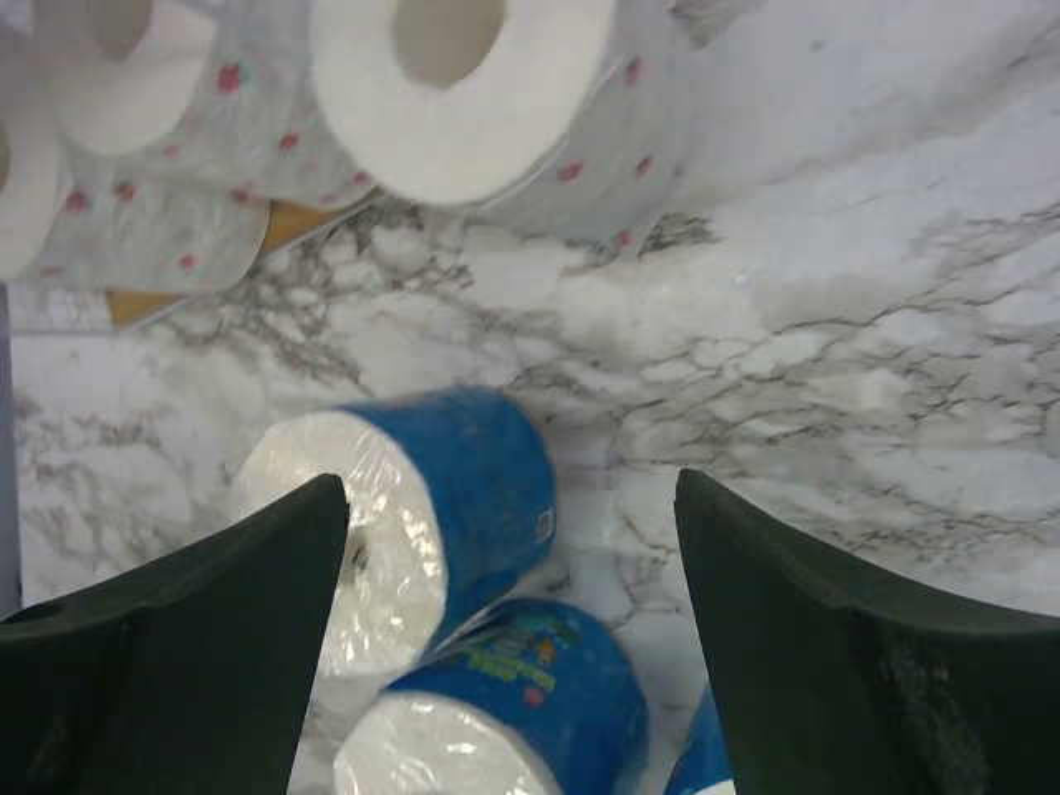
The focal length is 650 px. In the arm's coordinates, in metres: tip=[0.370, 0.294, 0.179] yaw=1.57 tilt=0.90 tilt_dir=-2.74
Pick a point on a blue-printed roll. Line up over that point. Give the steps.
Blue-printed roll: pixel (701, 770)
Where the gripper would land: (679, 422)
Offset right in the picture ~ 0.030 m
Offset up in the picture ~ -0.104 m
Picture right, in the arm's axes = (cos(yaw), sin(yaw)) = (cos(1.57), sin(1.57)) = (0.001, 1.000)
Picture up, in the arm's axes = (-sin(yaw), cos(yaw)) = (-1.000, 0.001)
Move = offset right * picture right + offset up * picture up = 0.030 * (0.001, 1.000) + (-0.104) * (-1.000, 0.001) = (0.104, 0.030) m
New position = tip + move = (0.370, 0.294) + (0.104, 0.030) = (0.474, 0.324) m
Length of the move = sqrt(0.104**2 + 0.030**2) = 0.108 m
Lined up before the move (within 0.02 m)? 0.108 >= 0.02, so no
